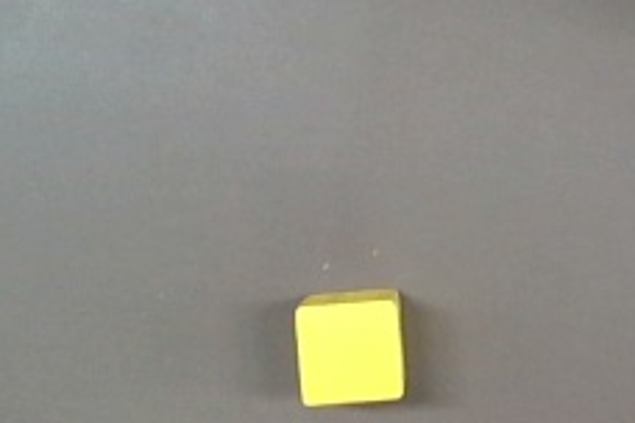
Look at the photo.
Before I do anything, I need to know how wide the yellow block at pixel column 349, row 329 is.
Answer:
5.0 centimetres
